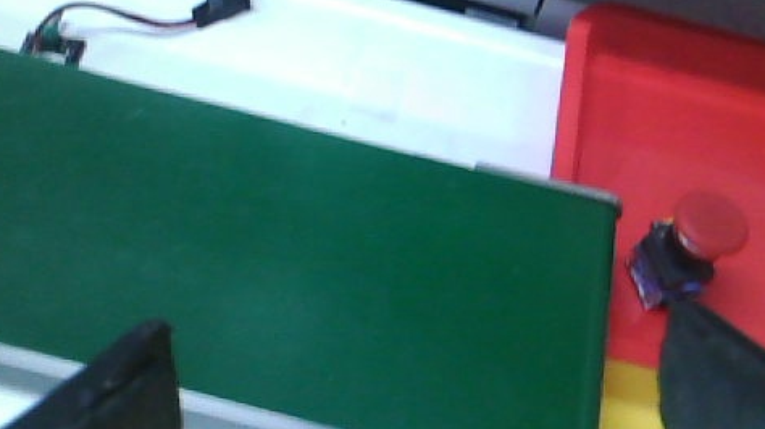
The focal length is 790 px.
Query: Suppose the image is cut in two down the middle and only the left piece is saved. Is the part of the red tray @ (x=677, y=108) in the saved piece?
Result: no
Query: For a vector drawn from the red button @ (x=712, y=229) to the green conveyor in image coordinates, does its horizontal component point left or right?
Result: left
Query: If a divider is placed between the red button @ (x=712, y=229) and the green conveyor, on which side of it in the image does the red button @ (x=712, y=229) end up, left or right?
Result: right
